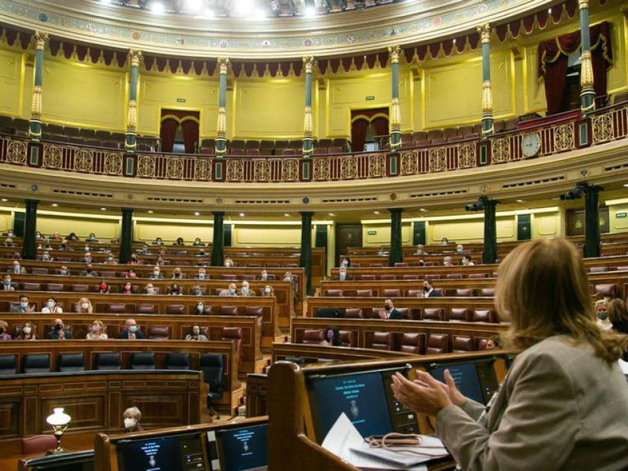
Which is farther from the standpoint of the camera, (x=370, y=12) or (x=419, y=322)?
(x=370, y=12)

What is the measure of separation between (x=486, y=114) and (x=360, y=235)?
5.59 meters

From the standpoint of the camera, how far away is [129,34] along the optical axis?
16.0 m

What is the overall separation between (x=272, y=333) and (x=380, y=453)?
29.4ft

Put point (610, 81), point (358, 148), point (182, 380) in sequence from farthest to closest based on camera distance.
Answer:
point (358, 148)
point (610, 81)
point (182, 380)

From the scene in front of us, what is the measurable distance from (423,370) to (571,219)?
14.1 m

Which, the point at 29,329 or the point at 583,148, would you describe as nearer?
the point at 29,329

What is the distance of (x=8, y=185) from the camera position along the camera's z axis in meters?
14.0

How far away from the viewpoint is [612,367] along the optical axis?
1.25 m

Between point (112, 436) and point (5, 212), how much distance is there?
53.4 feet

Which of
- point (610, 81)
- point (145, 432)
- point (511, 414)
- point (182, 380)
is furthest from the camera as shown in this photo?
point (610, 81)

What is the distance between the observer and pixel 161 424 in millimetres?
7074

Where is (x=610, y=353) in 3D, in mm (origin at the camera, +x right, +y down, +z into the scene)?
(627, 249, 1238)

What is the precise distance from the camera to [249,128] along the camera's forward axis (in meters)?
18.6

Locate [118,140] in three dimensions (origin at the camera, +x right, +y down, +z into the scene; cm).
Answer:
(-595, -288, 1761)

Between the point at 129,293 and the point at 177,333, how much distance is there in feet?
6.96

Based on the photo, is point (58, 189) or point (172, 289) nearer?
point (172, 289)

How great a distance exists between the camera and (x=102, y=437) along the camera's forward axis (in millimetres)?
2379

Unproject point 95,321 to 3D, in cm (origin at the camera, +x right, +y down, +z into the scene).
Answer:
(-333, 130, 881)

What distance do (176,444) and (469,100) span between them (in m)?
15.8

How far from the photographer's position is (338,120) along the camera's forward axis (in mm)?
18277

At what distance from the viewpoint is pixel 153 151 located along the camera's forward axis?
1686 cm

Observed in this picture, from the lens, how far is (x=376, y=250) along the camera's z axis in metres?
16.6
